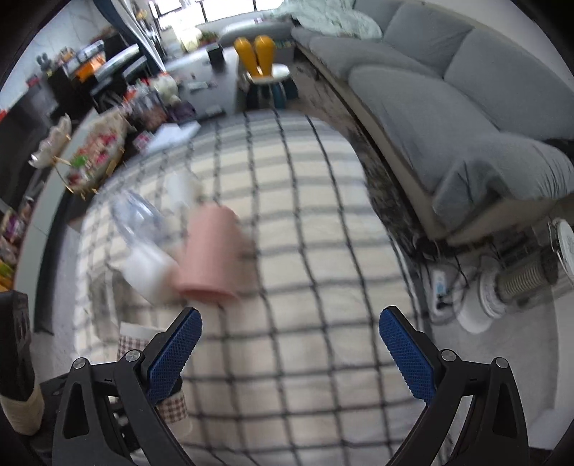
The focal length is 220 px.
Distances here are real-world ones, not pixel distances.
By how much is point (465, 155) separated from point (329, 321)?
16.74 inches

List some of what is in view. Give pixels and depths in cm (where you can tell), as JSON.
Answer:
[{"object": "heater", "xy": [520, 283]}, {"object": "grey sofa", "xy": [448, 108], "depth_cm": 53.4}]

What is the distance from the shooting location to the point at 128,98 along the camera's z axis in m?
0.653

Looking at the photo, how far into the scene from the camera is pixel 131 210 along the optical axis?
0.254m

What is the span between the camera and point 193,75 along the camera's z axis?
823 mm

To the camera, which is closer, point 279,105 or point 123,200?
point 123,200

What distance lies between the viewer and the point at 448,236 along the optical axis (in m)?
0.509

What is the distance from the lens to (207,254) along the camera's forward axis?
219 millimetres

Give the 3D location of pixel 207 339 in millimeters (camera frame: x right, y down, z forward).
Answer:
(-102, 114, 242)

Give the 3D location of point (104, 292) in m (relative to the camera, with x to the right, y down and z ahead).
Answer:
(-0.319, 0.078, 0.273)

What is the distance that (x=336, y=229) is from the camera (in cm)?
28.8

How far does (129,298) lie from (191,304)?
0.119 m

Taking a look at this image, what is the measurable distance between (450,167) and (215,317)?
2.009 ft

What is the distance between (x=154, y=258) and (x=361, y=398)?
0.294m

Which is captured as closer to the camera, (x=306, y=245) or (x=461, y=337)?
(x=306, y=245)

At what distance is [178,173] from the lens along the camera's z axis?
0.966 ft

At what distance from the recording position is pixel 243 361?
23.0 cm

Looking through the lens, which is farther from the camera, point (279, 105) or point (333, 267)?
point (279, 105)
